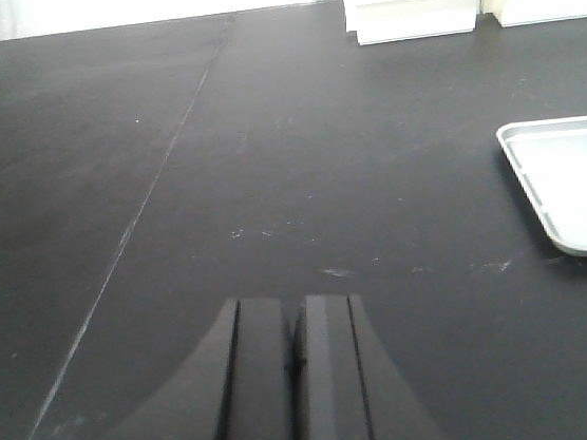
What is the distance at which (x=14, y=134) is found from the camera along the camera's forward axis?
54.5 cm

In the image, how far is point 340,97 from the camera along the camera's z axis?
49.7cm

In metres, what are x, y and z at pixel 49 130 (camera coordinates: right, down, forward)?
(-0.253, -0.093, 0.540)

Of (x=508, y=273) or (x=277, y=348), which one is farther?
(x=508, y=273)

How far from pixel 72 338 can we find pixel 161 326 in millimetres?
52

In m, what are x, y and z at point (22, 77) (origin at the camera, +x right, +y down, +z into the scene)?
(-0.361, -0.190, 0.693)

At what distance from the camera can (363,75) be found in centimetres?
53.1

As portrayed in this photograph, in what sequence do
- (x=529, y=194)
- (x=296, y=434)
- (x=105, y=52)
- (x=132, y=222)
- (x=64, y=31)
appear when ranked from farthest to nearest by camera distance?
(x=64, y=31) > (x=105, y=52) > (x=132, y=222) > (x=529, y=194) > (x=296, y=434)

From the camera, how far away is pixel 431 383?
244 millimetres

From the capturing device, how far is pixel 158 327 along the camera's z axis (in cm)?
29.8

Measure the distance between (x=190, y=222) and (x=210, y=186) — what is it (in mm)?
45

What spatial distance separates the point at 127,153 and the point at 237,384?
1.382 ft

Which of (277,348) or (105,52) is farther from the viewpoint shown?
(105,52)

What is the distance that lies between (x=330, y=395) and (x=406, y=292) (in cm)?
21.4

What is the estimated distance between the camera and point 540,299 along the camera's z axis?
10.69 inches

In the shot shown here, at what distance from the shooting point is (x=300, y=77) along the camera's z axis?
55.2 cm

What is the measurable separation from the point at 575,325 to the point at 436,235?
3.60 inches

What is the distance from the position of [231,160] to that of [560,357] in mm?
281

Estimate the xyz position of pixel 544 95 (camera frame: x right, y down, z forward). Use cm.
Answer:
(20.9, -10.4, 43.6)

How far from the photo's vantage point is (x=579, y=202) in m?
0.320

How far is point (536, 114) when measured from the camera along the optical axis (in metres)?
0.413

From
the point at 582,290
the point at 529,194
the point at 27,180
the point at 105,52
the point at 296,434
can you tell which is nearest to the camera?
the point at 296,434

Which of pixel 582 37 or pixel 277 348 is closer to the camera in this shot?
pixel 277 348
